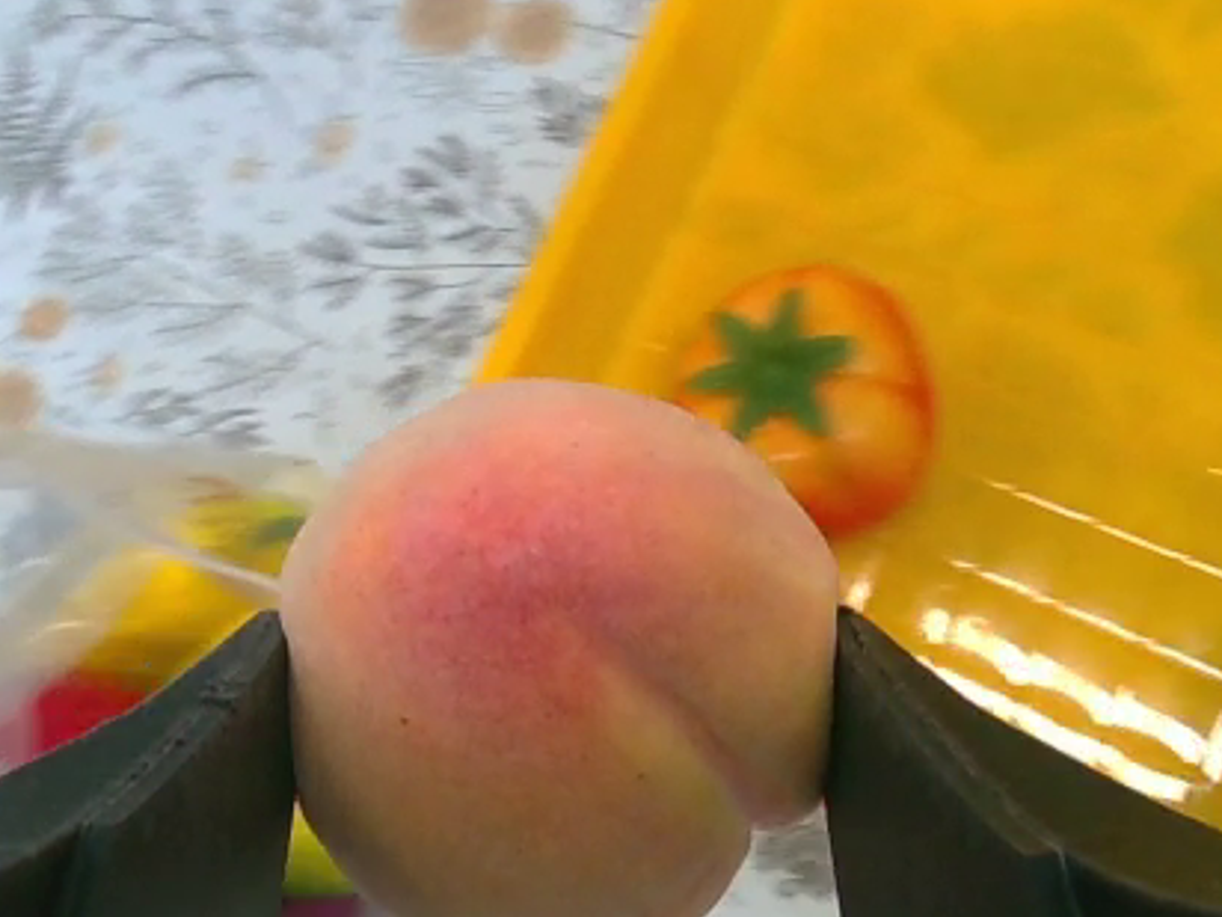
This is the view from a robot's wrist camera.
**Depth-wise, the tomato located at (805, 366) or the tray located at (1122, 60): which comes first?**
the tomato

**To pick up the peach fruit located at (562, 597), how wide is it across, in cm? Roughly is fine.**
6 cm wide.

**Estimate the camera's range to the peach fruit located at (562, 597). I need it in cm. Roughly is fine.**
Roughly 12 cm from the viewpoint.

